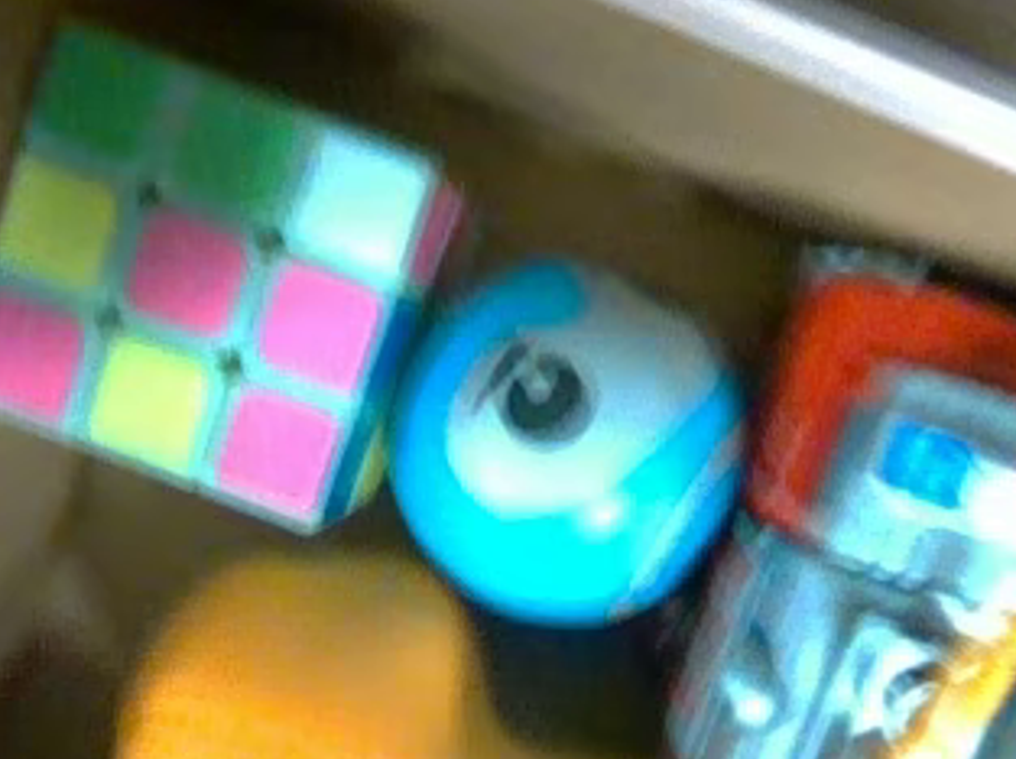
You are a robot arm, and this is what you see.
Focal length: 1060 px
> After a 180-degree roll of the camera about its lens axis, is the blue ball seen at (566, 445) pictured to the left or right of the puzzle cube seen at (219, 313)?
left
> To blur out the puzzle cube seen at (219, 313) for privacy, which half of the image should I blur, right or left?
left
